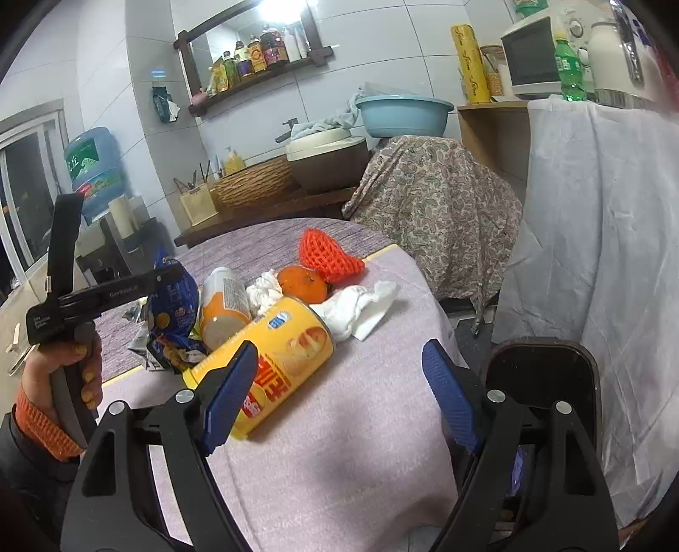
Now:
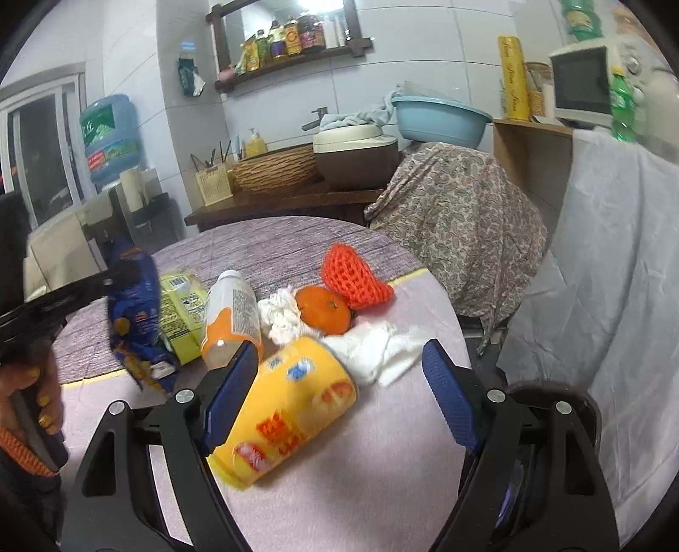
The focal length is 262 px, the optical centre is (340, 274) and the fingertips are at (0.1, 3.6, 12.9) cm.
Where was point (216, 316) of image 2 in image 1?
[210, 299]
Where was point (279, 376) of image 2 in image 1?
[262, 327]
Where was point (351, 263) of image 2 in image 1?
[320, 241]
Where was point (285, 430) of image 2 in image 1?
[270, 372]
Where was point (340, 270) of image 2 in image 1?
[312, 249]
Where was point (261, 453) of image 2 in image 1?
[251, 398]
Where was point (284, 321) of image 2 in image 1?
[269, 300]
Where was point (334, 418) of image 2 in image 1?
[315, 367]
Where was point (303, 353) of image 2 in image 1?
[281, 308]
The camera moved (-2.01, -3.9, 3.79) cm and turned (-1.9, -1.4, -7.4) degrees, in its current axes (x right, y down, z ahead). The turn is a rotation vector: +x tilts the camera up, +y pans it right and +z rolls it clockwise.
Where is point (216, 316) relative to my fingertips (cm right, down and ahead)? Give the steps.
In image 1: (210, 299)
Lens distortion: too large to triangulate
Depth by eye ≈ 22.5 cm
Right of the camera ≈ -11.7 cm
Down from the camera ≈ 3.9 cm
Offset = (right, down, depth) − fingertips = (-11.7, 3.9, 22.5) − (0.1, 3.6, 12.9) = (-11.8, 0.3, 9.6) cm
Between the fingers? no
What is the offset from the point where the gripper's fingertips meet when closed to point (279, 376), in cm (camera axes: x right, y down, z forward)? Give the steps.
In image 1: (262, 327)
Lens distortion: too large to triangulate
Depth by eye ≈ 15.5 cm
Right of the camera ≈ -3.9 cm
Down from the camera ≈ 6.5 cm
Offset = (right, down, depth) − fingertips = (-3.9, 6.5, 15.5) − (0.1, 3.6, 12.9) = (-4.0, 2.9, 2.6) cm
Between the fingers? no
